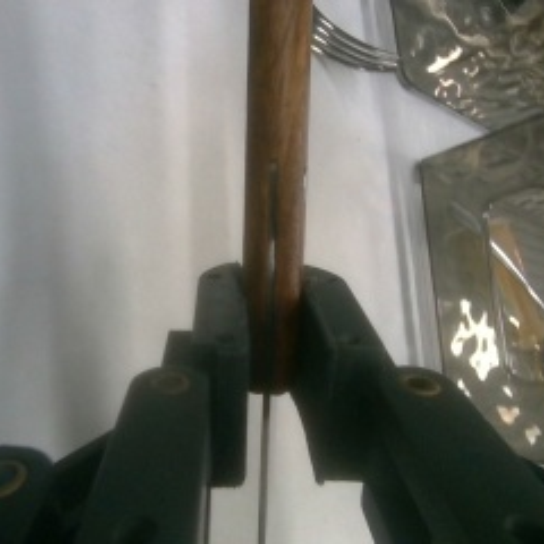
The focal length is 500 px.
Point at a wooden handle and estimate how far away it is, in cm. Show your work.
Position in the image: (279, 44)
Opposite edges: (244, 194), (301, 196)
Apparent size = sqrt((301 - 244)**2 + (196 - 194)**2) = 57 px
Actual size ~ 1.0 cm
Depth = focal length * actual size / apparent size = 500 * 1.0 / 57 = 8.8 cm
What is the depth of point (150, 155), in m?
0.151
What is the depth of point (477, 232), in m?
0.228
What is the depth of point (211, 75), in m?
0.174
